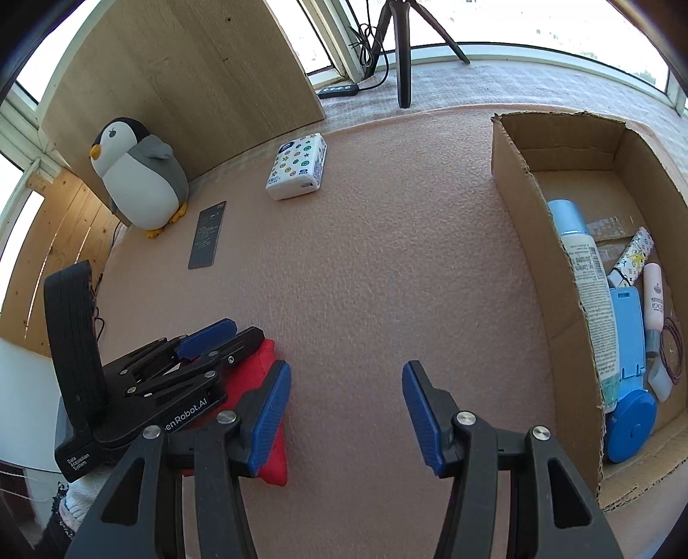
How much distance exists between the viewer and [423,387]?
96 mm

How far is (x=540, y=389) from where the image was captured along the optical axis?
0.430ft

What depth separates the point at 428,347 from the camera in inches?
6.64

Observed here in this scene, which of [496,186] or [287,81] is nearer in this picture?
[496,186]

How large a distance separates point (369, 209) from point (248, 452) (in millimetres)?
205

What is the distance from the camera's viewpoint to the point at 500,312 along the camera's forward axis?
0.518 ft

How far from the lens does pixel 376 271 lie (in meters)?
0.20

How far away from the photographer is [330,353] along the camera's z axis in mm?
191

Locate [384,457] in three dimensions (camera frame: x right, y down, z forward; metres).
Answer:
(0.025, 0.104, 0.153)

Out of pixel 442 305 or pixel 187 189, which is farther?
pixel 187 189

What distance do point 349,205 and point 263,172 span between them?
0.497 ft

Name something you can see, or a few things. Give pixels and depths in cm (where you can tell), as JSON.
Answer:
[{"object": "bottle", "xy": [589, 293]}, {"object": "cardboard box", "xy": [542, 267], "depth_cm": 13.1}, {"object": "dark flat card", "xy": [207, 234], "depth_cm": 30.0}, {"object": "pink table", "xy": [387, 258], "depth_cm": 20.0}, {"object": "tissue pack", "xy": [297, 172], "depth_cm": 23.3}]

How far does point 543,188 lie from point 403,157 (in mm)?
136

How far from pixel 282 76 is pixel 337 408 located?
1.224ft

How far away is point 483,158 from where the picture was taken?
0.20 metres

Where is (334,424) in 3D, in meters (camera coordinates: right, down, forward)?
(-0.008, 0.087, 0.173)

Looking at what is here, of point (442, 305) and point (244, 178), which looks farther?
point (244, 178)

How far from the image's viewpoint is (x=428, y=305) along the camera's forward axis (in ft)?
0.58
